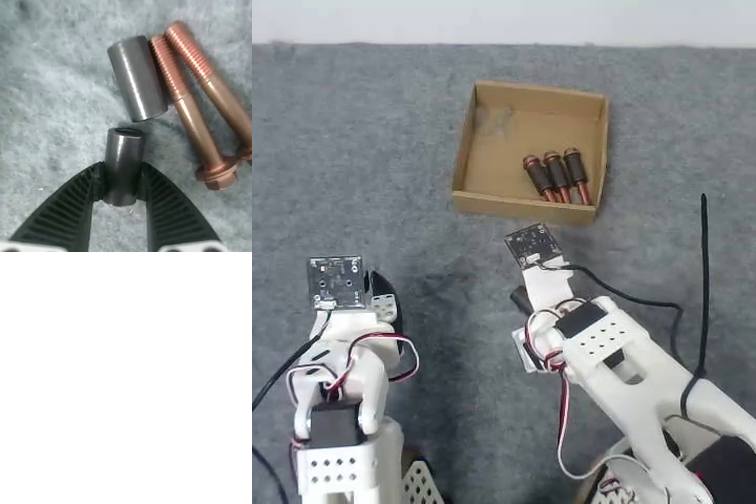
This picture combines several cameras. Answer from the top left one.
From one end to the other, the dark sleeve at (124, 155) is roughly 3.8 centimeters.
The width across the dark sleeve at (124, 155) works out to 1.6 centimeters.
